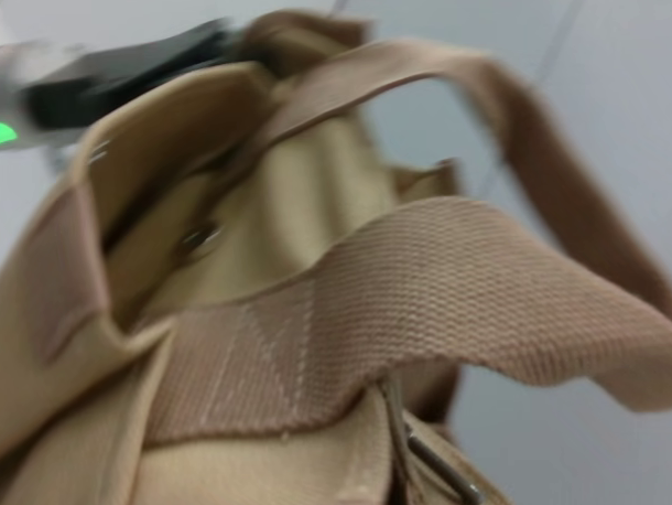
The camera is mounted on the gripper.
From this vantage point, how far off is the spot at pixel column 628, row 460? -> I'd estimate 655 mm.
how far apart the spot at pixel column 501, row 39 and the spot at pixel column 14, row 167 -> It comes to 605 mm.
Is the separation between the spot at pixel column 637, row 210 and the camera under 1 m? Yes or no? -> Yes
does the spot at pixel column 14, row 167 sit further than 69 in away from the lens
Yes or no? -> No
